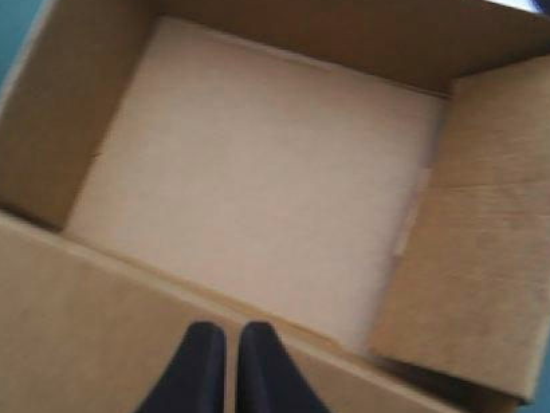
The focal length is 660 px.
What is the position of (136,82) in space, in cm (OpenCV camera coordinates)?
(-9.3, -8.3, 43.8)

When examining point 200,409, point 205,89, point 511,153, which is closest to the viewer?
point 200,409

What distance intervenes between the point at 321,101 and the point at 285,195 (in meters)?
0.067

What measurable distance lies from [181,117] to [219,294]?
11.9 centimetres

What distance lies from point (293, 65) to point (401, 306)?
17.1 cm

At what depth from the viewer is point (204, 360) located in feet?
0.330

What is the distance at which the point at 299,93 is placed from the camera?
430 mm

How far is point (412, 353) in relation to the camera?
0.342 metres

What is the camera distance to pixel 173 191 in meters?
0.415

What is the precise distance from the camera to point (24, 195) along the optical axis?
1.153 ft

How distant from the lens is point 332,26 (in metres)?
0.386

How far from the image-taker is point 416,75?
1.350 ft

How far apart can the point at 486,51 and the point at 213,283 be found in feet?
0.652

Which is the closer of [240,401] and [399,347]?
[240,401]

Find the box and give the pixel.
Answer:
(251, 160)

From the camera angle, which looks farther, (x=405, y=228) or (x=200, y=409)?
(x=405, y=228)

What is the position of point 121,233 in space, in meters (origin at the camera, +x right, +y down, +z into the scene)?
(-0.096, 0.017, 0.409)

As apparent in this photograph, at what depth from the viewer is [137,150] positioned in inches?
16.68
